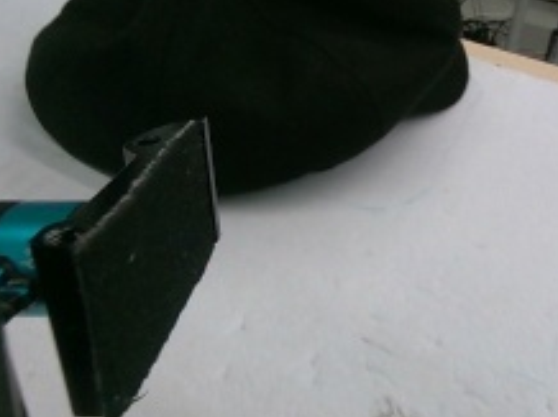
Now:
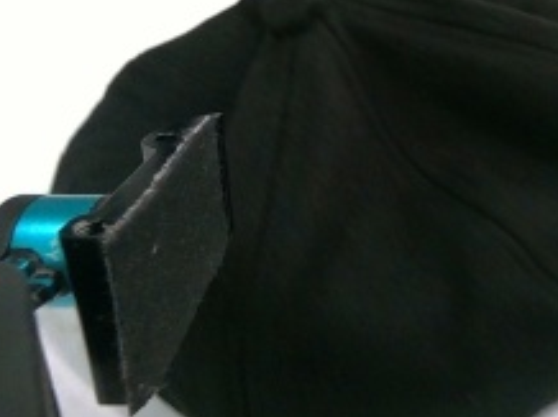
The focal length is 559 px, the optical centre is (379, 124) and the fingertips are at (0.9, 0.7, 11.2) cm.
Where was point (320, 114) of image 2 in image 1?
out of view
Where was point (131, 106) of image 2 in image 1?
[82, 10]
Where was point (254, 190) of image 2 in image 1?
[165, 21]
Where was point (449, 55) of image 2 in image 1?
out of view
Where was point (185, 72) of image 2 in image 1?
out of view
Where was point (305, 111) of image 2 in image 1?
out of view
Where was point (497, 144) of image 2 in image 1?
[316, 10]
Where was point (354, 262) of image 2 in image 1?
[223, 58]
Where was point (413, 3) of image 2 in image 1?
out of view
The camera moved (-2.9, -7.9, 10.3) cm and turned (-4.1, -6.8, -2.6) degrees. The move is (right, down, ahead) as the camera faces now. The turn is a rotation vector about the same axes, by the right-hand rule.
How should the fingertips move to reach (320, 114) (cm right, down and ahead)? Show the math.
In image 1: out of view, so can't triangulate
Depth by eye ≈ 14.5 cm
Right of the camera = (x - centre x) · depth / focal length = (320 - 379) · 14.5 / 559 = -1.5 cm
Down from the camera = (y - centre y) · depth / focal length = (114 - 124) · 14.5 / 559 = -0.3 cm
Offset = (right, down, depth) - fingertips = (-1.5, -0.3, 14.5) - (0.9, 0.7, 11.2) = (-2.4, -1.0, 3.3) cm
If I closed now, would that point be between the fingertips? no
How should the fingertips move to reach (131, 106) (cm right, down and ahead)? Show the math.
In image 1: (82, 10)
Lens distortion: small
With the camera's turn undone = (82, 10) rotated by (4.1, 6.8, 2.6) degrees = (164, -37)
Shift in y = -37 - 106 = -143 px
Pixels from centre = -37 - 124 = -161 px
Depth = (focal length · move down - pixels from centre · move ahead) / shift = (559 · (-7.9) - (-161) · 10.3) / (-143) = (-4416.1 - (-1658.3)) / (-143) = -2757.8 / (-143) = 19.3 cm
Right of the camera = (x - centre x) · depth / focal length = (131 - 379) · 19.3 / 559 = -8.6 cm
Down from the camera = (y - centre y) · depth / focal length = (106 - 124) · 19.3 / 559 = -0.6 cm
Offset = (right, down, depth) - fingertips = (-8.6, -0.6, 19.3) - (0.9, 0.7, 11.2) = (-9.5, -1.3, 8.1) cm
If I closed now, would that point be between the fingertips? no
